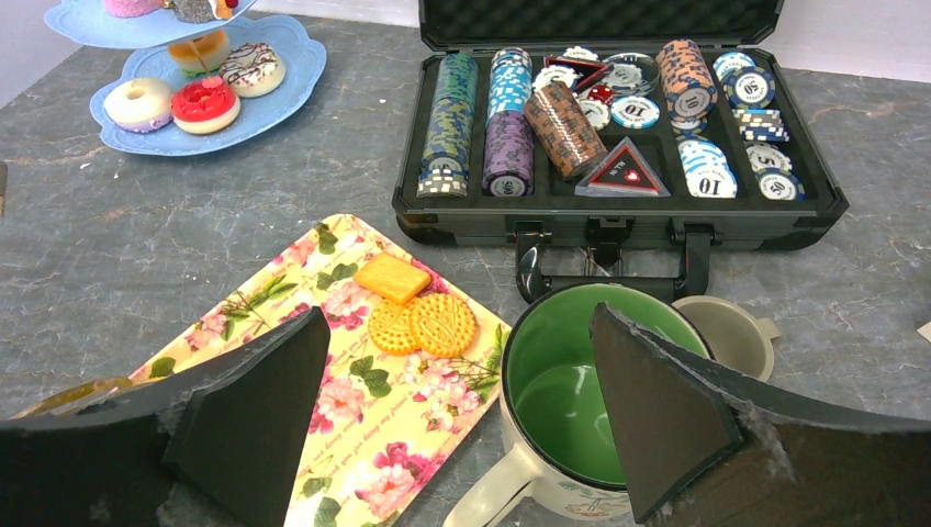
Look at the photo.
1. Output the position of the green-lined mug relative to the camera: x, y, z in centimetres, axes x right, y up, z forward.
[4.0, -8.6, 20.0]
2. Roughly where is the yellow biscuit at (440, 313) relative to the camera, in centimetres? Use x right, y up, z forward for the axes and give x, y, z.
[-1.6, -3.5, 34.2]
